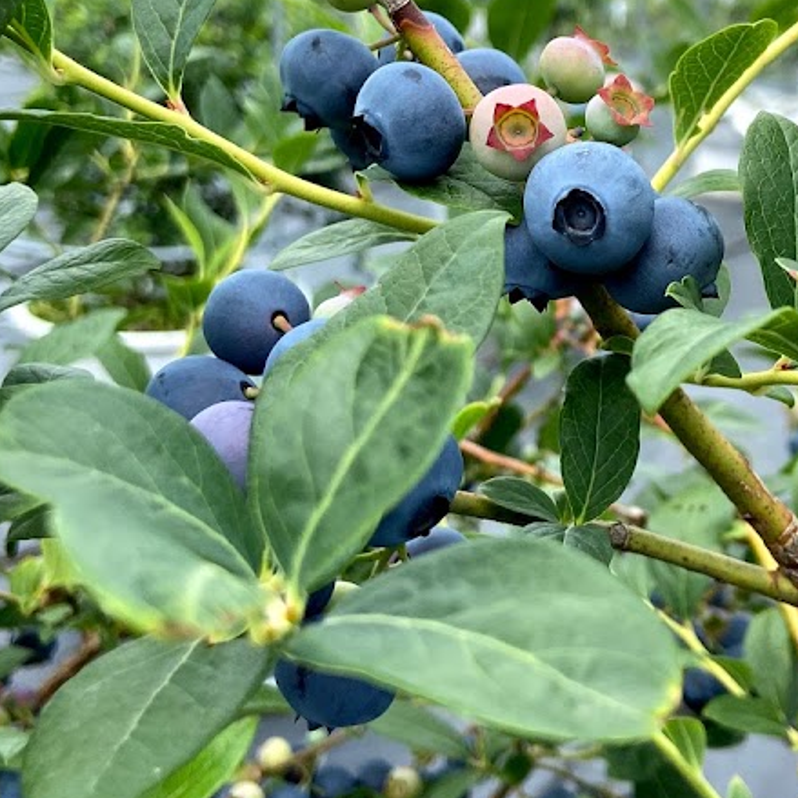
Q1. How much distance separates the camera from the green leaf at (508, 642)? Tell me briefly.
A1. 8.3 inches, roughly.

Q2. I'd like to know the distance between the green leaf at (508, 642) and the blueberry cluster at (509, 146). Tell me briefly.
A2. Roughly 3.7 inches in a straight line.

Q3. As seen in the photo, which lies farther from the camera: the blueberry cluster at (509, 146) or the surface at (598, 684)? Answer in a sentence.
A3. The blueberry cluster at (509, 146) is deeper.

Q4. is the surface at (609, 646) closer than 20 inches to the camera
Write 1 for yes and 0 for no.
A4. 1

Q5. is the surface at (477, 575) closer than 7 inches to the camera
Write 1 for yes and 0 for no.
A5. 0

Q6. Camera distance of the surface at (108, 417)? Tell me briefly.
A6. 9.0 inches from the camera.

Q7. Please estimate how far the surface at (477, 575) lies from the surface at (598, 684). Tell me briefly.
A7. Just about 0.8 inches.

